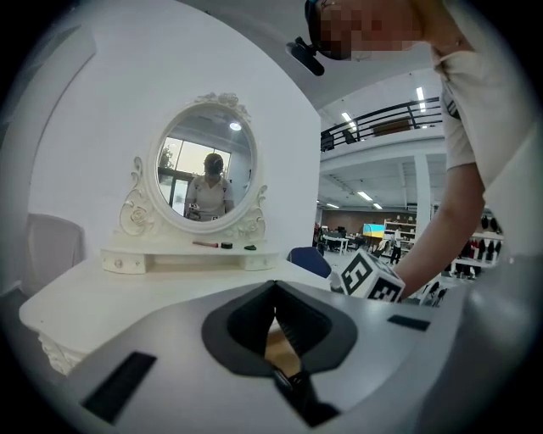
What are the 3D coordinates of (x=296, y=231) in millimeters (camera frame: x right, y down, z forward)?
(160, 104, 839)

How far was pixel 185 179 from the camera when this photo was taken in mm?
469

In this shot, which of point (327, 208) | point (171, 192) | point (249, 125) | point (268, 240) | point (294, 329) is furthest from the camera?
point (327, 208)

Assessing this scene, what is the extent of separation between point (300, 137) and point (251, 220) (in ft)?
2.21

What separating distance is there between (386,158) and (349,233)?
4.37 meters

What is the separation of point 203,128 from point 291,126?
55.2 centimetres

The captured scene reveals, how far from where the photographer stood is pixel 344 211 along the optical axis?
5.64 meters

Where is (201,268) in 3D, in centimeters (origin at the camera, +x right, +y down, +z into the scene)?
(-29.6, 21.7, 47.4)

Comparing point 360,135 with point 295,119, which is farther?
point 360,135

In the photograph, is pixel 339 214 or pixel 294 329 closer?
pixel 294 329

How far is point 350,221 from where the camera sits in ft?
18.08

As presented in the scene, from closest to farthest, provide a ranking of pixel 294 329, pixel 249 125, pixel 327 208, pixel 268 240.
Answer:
1. pixel 294 329
2. pixel 249 125
3. pixel 268 240
4. pixel 327 208

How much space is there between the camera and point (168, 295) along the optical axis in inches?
10.54

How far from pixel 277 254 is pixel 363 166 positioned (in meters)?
2.94

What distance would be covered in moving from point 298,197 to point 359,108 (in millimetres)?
4680

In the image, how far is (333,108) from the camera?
325.5cm

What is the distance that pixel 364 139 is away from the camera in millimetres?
2144

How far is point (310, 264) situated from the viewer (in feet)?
2.70

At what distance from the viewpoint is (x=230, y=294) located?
0.257ft

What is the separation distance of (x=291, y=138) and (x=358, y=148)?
2.35 m

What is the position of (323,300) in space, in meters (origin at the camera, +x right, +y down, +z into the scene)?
(0.032, 0.052, 0.068)

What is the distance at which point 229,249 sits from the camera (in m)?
0.50

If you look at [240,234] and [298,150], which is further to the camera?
[298,150]
